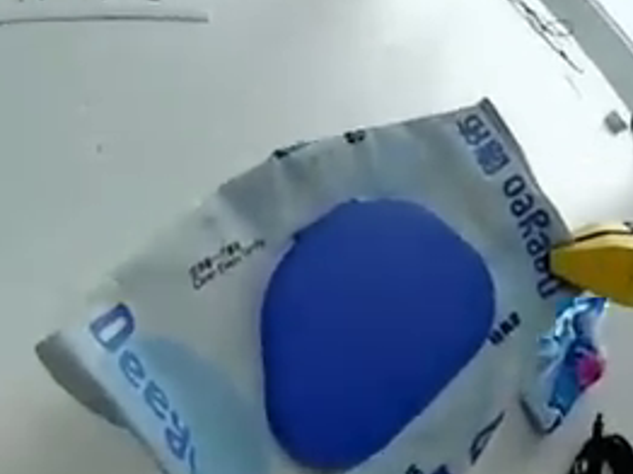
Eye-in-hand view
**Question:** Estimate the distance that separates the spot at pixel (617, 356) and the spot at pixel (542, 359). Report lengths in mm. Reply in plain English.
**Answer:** ~210 millimeters

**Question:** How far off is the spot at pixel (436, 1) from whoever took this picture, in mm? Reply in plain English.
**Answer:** Roughly 658 millimeters from the viewpoint.

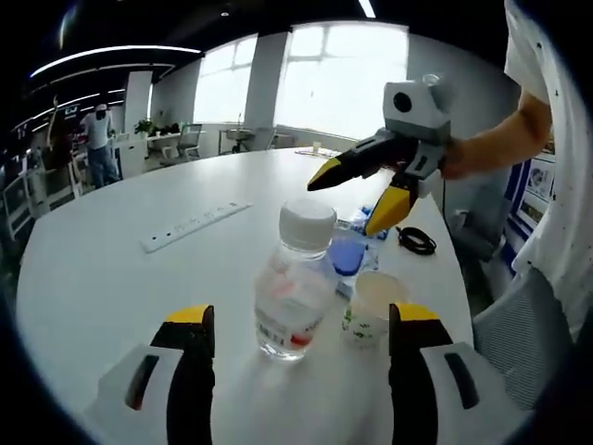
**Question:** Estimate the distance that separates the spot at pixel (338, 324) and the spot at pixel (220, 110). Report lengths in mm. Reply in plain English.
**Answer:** ~3958 millimeters

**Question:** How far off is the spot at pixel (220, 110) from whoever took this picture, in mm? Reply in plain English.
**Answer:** Roughly 3076 millimeters from the viewpoint.

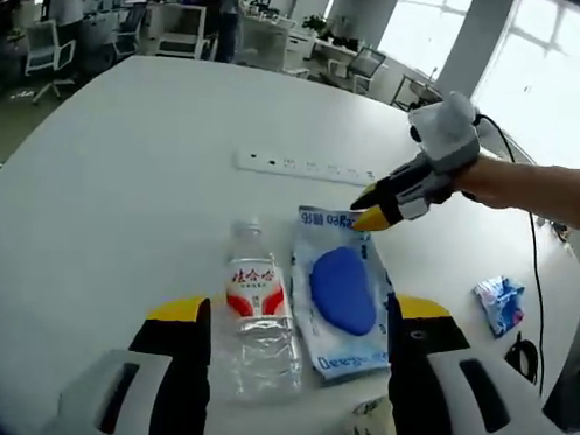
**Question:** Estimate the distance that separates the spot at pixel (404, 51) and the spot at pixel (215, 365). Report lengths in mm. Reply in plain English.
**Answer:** ~4170 millimeters

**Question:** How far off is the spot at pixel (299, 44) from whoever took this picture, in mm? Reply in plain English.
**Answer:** Roughly 2481 millimeters from the viewpoint.

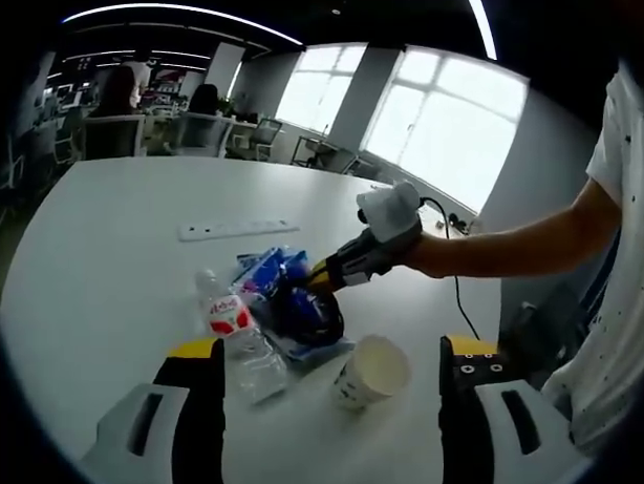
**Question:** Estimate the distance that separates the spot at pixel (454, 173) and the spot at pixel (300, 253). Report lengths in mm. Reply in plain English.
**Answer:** ~2330 millimeters

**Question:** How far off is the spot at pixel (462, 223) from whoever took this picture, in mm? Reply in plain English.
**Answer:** Roughly 1381 millimeters from the viewpoint.

